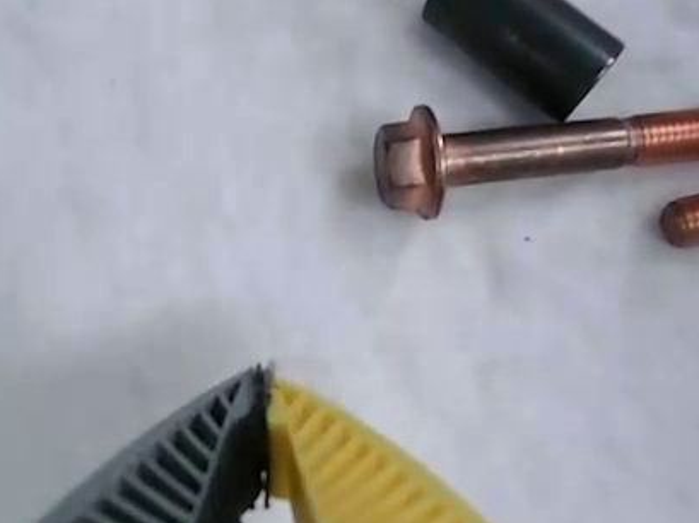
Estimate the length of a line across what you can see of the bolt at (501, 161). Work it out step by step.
True size ≈ 6.0 cm
Edges: (375, 162), (692, 160)
Apparent size = √((692 - 375)² + (162 - 160)²) = 317 px
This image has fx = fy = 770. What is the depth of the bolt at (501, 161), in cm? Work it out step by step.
Depth = focal length · true size / apparent size = 770 · 6.0 / 317 = 14.6 cm
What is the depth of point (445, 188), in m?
0.137
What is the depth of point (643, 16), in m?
0.154
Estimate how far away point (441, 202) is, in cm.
13.7
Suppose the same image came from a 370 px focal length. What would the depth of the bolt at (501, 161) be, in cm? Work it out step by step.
Depth = focal length · true size / apparent size = 370 · 6.0 / 317 = 7.0 cm
